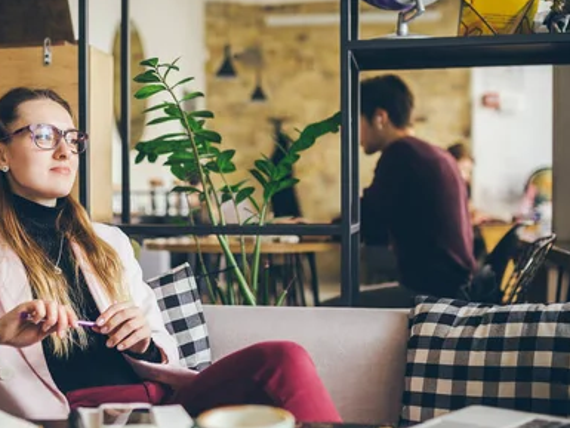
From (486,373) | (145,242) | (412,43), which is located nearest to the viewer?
(486,373)

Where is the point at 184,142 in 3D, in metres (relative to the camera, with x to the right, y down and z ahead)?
(-0.29, -0.21, 2.57)

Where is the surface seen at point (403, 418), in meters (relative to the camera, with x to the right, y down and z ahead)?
(0.26, 0.44, 1.92)

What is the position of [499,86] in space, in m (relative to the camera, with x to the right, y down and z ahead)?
(2.29, -1.36, 9.62)

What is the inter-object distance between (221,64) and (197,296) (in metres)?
7.65

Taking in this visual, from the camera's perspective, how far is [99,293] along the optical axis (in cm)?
190

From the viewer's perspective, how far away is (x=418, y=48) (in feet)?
7.33

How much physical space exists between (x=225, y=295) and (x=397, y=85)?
1232mm

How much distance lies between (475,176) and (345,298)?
7.67 meters

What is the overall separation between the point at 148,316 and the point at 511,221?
561 centimetres

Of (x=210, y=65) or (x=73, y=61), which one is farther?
(x=210, y=65)

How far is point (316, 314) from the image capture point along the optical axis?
2.04 m

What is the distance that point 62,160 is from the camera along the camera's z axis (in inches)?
77.0

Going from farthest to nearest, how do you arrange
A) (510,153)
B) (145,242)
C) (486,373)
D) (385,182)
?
(510,153) → (145,242) → (385,182) → (486,373)

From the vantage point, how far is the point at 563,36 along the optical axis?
214cm

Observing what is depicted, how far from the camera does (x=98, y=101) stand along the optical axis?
2.67 m

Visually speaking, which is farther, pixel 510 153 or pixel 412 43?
pixel 510 153

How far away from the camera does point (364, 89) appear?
3.66 meters

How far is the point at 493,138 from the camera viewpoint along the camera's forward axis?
9.65 metres

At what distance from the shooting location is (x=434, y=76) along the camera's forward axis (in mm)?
9579

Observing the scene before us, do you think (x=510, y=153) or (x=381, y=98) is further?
(x=510, y=153)

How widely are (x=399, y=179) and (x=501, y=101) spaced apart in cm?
658

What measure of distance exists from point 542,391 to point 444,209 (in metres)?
1.59
